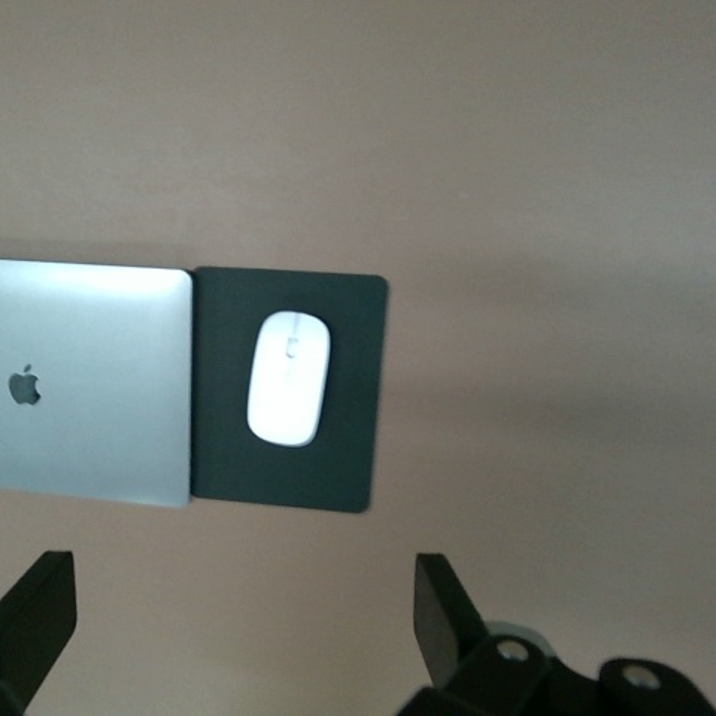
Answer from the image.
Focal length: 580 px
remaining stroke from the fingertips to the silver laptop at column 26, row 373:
34.7 centimeters.
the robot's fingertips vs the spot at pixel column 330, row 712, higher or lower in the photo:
Higher.
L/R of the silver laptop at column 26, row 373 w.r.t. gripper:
Left.
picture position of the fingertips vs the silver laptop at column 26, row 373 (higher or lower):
Lower.
